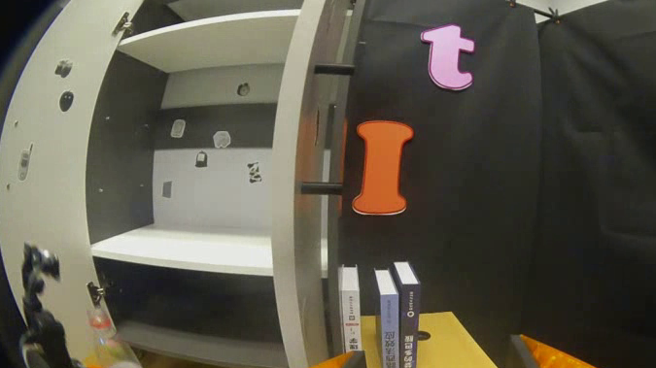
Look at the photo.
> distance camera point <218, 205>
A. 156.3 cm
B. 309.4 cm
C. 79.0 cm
C. 79.0 cm
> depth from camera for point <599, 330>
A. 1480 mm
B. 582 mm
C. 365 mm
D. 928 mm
B. 582 mm
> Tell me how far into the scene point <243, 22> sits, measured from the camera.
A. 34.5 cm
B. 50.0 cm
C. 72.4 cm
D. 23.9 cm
B. 50.0 cm
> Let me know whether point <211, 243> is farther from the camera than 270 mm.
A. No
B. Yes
B. Yes
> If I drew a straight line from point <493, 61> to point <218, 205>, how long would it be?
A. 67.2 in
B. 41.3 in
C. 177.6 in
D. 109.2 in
B. 41.3 in
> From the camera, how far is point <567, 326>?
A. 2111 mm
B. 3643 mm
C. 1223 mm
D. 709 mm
D. 709 mm
